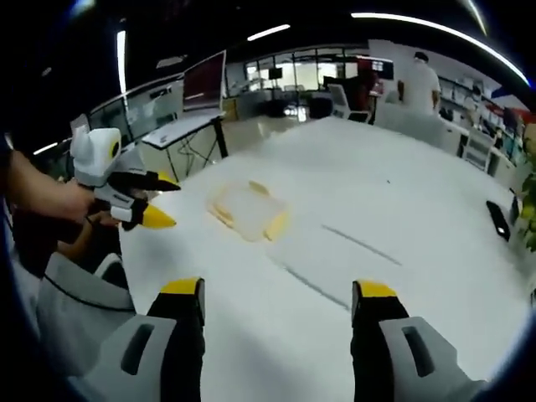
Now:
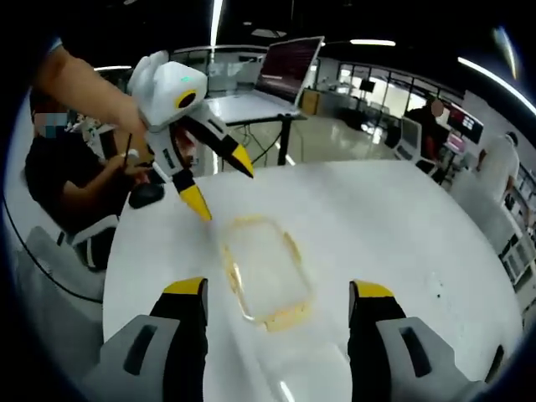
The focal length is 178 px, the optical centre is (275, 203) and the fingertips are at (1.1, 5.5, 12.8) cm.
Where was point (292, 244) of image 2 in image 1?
[262, 188]
